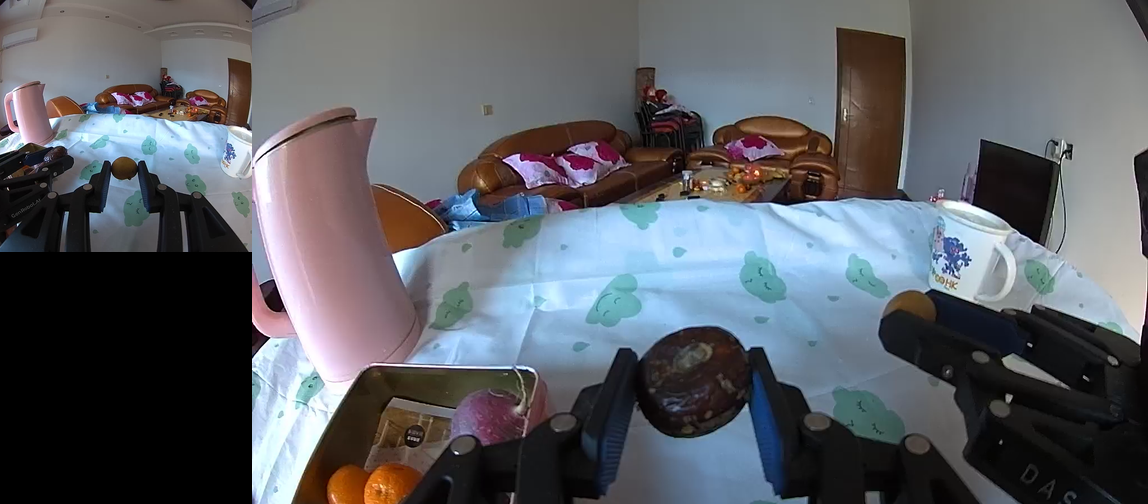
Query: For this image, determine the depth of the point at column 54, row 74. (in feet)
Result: Maybe 6.5ft.
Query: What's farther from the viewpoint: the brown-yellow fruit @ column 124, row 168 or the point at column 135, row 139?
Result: The point at column 135, row 139 is deeper.
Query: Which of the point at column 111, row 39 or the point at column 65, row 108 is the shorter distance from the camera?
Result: The point at column 65, row 108 is nearer the lens.
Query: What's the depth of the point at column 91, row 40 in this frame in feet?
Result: About 7.4ft.
